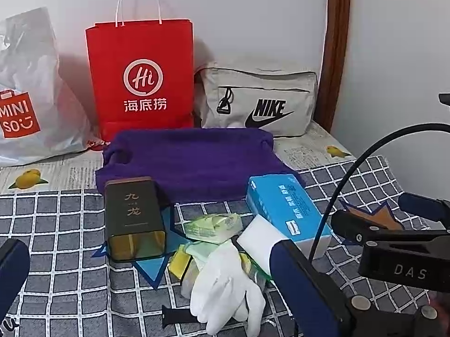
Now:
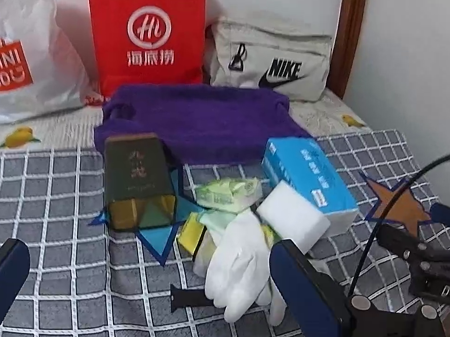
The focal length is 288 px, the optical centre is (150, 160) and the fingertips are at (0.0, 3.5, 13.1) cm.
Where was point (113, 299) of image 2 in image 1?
[113, 317]
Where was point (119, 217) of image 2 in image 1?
[118, 249]
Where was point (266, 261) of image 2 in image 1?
[241, 283]
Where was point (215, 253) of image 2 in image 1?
[198, 278]
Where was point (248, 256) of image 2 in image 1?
[225, 280]
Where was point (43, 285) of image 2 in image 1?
[54, 306]
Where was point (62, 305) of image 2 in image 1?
[70, 323]
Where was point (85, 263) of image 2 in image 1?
[89, 288]
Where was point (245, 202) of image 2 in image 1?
[226, 234]
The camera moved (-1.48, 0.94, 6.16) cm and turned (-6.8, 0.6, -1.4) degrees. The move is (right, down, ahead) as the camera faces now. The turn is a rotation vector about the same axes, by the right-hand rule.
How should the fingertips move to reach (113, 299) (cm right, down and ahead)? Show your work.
Match in image 1: (113, 317)
Lens distortion: too large to triangulate
Estimated depth ≈ 26.8 cm
Right of the camera ≈ -3.8 cm
Down from the camera ≈ 14.3 cm
Offset = (right, down, depth) − fingertips = (-3.8, 14.3, 26.8) − (0.0, 3.5, 13.1) = (-3.8, 10.8, 13.7) cm
Would closing now pinch that exact spot? no
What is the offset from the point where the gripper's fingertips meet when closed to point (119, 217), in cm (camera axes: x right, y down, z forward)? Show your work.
Match in image 1: (118, 249)
Lens distortion: small
Without the rotation = (118, 249) rotated by (6.8, -0.6, 1.4) degrees = (114, 212)
Shift in x = 114 − 119 = -5 px, too small to triangulate
Estimated depth ≈ 33.3 cm
Right of the camera = (x − centre x) × depth / focal length = (119 − 150) × 33.3 / 288 = -3.6 cm
Down from the camera = (y − centre y) × depth / focal length = (217 − 160) × 33.3 / 288 = 6.6 cm
Offset = (right, down, depth) − fingertips = (-3.6, 6.6, 33.3) − (0.0, 3.5, 13.1) = (-3.6, 3.1, 20.2) cm
Would closing now pinch that exact spot? no
